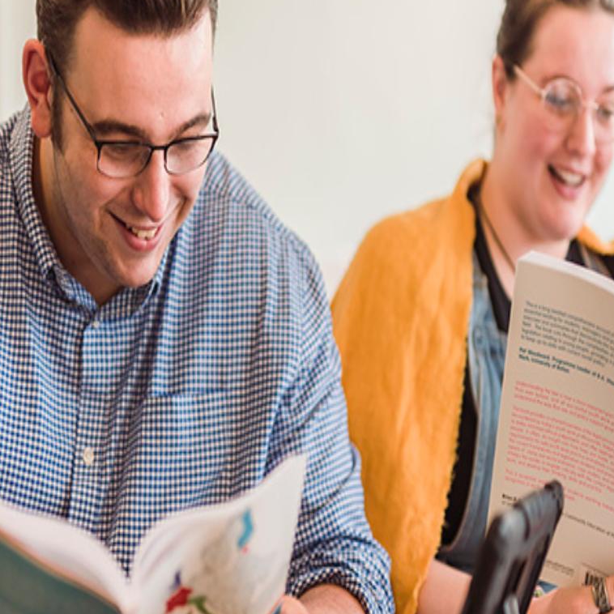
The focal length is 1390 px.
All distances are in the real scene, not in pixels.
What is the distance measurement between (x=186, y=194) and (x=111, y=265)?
115mm

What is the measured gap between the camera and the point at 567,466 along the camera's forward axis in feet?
4.62

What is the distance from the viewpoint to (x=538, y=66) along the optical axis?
2160 mm

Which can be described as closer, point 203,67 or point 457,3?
point 203,67

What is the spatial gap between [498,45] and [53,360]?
103cm

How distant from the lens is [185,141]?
1489 mm

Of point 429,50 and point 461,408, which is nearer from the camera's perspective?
point 461,408

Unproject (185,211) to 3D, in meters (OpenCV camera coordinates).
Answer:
(-0.14, -0.11, 1.57)

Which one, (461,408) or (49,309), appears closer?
(49,309)

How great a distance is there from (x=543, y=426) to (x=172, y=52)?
551 mm

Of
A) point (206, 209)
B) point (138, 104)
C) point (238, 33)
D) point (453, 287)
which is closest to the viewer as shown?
point (138, 104)

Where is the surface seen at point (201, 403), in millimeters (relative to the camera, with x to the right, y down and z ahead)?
(-122, 112, 1603)

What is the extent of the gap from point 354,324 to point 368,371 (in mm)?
90

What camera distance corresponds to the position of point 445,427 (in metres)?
1.99

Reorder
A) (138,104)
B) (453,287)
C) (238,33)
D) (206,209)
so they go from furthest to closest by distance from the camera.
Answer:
(238,33) > (453,287) > (206,209) > (138,104)

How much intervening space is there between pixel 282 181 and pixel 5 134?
1935 mm

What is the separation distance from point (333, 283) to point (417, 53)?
27.1 inches

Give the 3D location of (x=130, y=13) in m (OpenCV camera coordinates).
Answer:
(-0.19, -0.31, 1.46)

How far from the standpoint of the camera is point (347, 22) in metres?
3.71

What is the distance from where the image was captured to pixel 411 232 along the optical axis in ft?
7.04

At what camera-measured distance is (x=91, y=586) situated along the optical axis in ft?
3.41

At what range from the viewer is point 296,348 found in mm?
1646

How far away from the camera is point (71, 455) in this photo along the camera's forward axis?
5.05 ft
